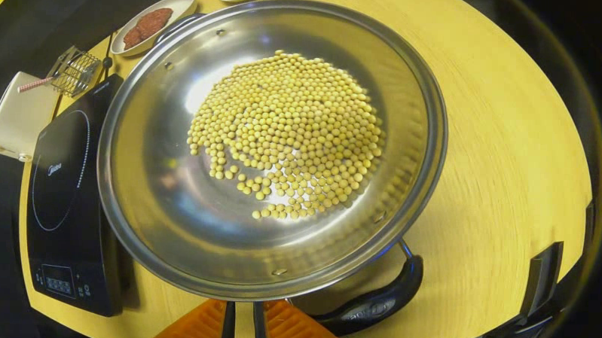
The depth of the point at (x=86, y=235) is 172 mm.
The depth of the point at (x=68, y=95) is 300 mm.
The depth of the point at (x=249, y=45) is 218 mm.
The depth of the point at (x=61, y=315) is 187 mm.
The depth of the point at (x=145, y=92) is 192 mm.
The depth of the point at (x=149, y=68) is 189 mm.
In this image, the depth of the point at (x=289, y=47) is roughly 221 mm.
